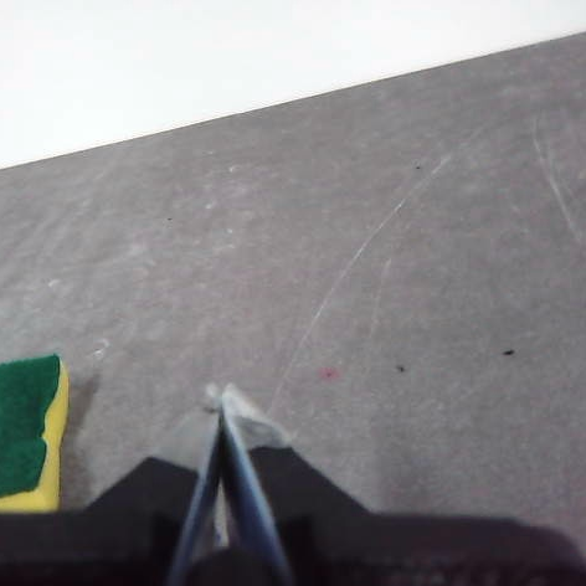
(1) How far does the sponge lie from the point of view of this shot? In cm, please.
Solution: 29.5 centimetres
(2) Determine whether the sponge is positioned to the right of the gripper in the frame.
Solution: no
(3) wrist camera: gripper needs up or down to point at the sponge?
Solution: down
